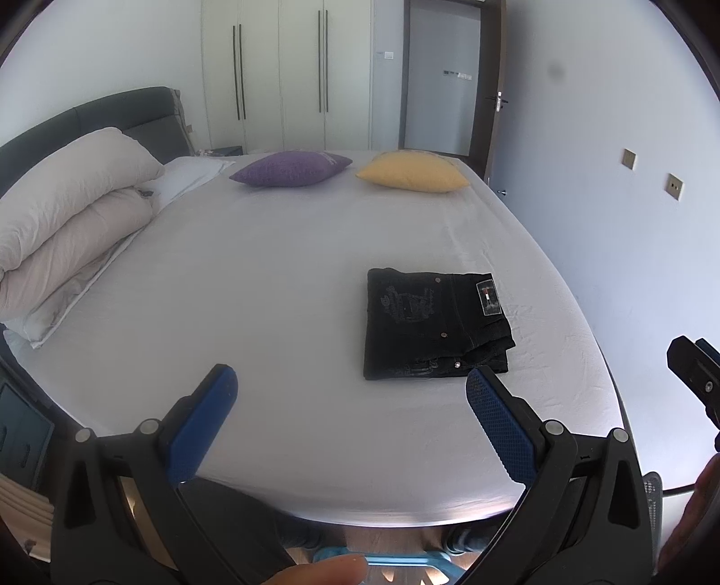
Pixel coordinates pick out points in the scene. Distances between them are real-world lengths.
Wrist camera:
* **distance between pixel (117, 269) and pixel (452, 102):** 431.4 cm
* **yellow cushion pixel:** (411, 173)
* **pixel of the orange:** Not in the image
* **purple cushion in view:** 1
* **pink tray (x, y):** Not visible
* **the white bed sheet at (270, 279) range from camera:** 62.6 cm
